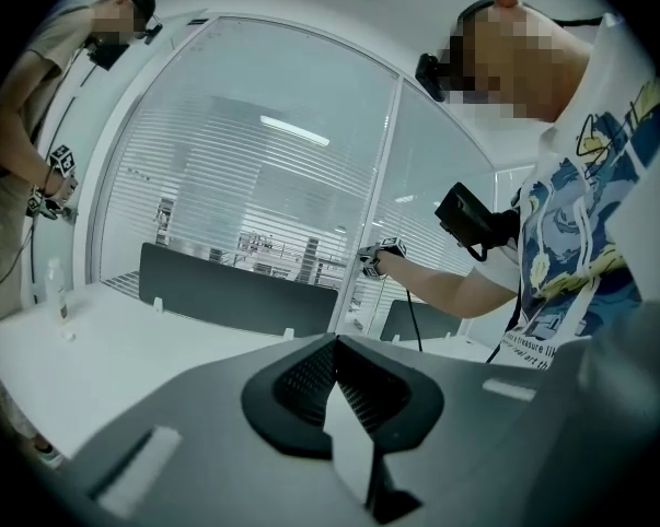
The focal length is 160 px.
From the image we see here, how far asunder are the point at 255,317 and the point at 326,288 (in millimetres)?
297

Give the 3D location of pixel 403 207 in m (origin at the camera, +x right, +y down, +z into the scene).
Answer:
(0.365, -0.280, 0.750)

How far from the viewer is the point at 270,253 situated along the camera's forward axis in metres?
0.591

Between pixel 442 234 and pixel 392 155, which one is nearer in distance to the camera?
pixel 392 155

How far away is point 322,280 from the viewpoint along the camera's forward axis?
66.7 centimetres

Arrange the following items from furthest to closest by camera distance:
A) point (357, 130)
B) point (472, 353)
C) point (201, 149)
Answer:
point (472, 353) → point (357, 130) → point (201, 149)

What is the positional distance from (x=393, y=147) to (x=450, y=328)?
1221 millimetres

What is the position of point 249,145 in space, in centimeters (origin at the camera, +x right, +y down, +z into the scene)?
(-30.9, -43.9, 50.3)

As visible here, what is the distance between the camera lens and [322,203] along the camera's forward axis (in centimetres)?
63.0

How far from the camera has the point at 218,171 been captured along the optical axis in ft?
1.589

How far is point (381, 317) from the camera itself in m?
0.776

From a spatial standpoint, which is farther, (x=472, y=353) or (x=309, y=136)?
(x=472, y=353)

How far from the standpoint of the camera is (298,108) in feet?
1.732

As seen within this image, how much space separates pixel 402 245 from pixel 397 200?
322 millimetres

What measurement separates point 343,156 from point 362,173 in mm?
113

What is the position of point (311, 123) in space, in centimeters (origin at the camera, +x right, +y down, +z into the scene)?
(-8.3, -58.9, 55.8)

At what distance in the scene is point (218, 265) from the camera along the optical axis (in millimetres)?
518

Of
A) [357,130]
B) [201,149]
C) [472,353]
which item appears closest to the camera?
[201,149]

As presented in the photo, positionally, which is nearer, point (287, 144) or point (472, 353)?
point (287, 144)

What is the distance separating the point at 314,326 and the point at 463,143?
156.5 cm

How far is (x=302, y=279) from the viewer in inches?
25.15

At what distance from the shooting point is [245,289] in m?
0.559

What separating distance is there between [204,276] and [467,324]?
1.775 metres
